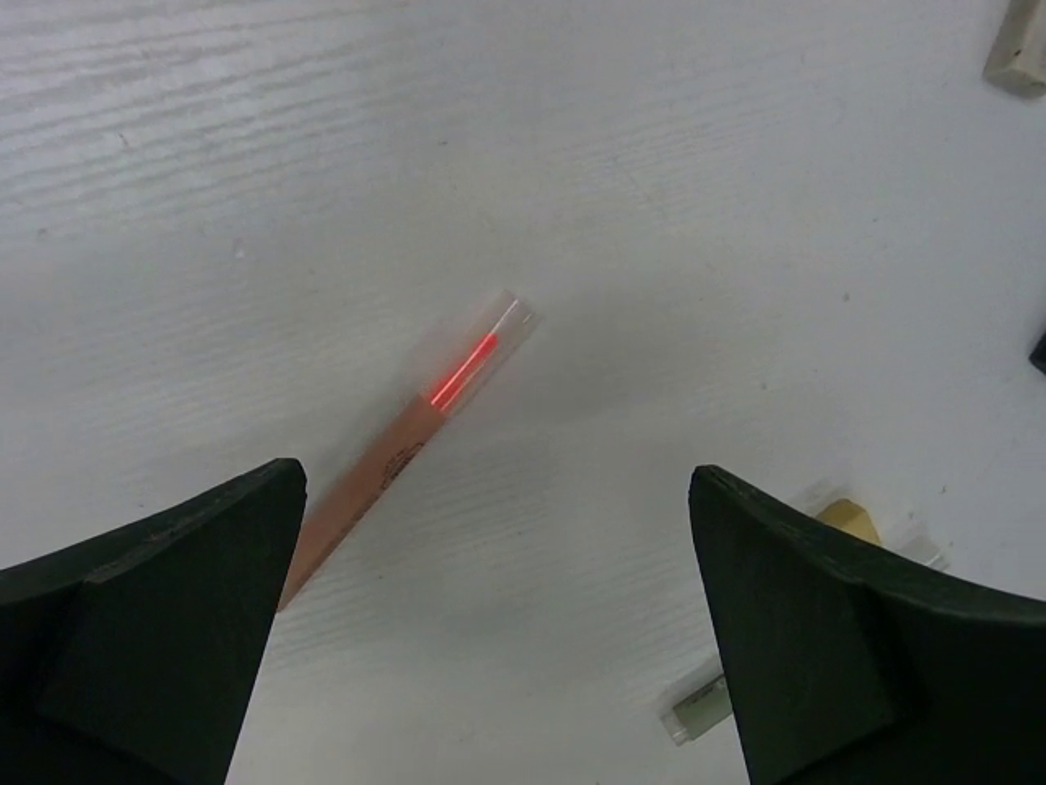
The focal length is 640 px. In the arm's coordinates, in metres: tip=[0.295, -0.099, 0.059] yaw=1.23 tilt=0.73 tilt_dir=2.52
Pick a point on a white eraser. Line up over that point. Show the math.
White eraser: at (1015, 69)
Where the gripper would land: (465, 436)
Error right in the picture: about 0.167 m
Error up in the picture: about 0.108 m
Picture right, in the arm's axes = (cos(yaw), sin(yaw)) = (cos(1.23), sin(1.23)) = (0.334, 0.942)
Picture up, in the arm's axes = (-sin(yaw), cos(yaw)) = (-0.942, 0.334)
Move = error right * picture right + error up * picture up = 0.167 * (0.334, 0.942) + 0.108 * (-0.942, 0.334) = (-0.046, 0.193) m
Target = tip + move = (0.295, -0.099) + (-0.046, 0.193) = (0.249, 0.094) m
Distance to move = sqrt((-0.046)^2 + 0.193^2) = 0.198 m
Lined up already (within 0.02 m)? 0.198 >= 0.02, so no
